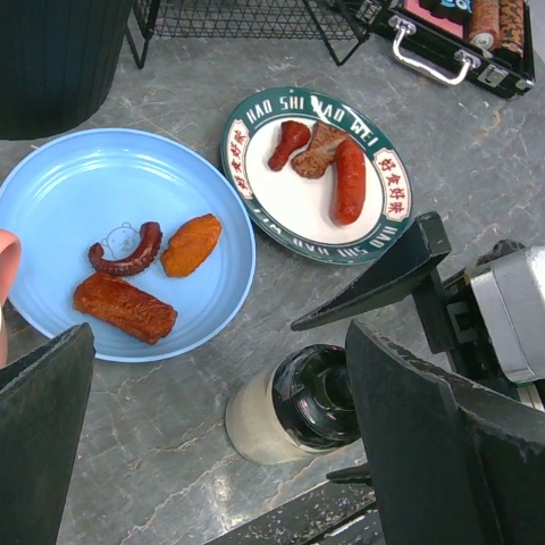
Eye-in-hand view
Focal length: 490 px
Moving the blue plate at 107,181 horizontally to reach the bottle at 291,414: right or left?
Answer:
right
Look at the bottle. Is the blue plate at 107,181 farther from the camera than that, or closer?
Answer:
farther
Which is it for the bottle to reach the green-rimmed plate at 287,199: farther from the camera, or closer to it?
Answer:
farther
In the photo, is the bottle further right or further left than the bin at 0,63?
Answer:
right
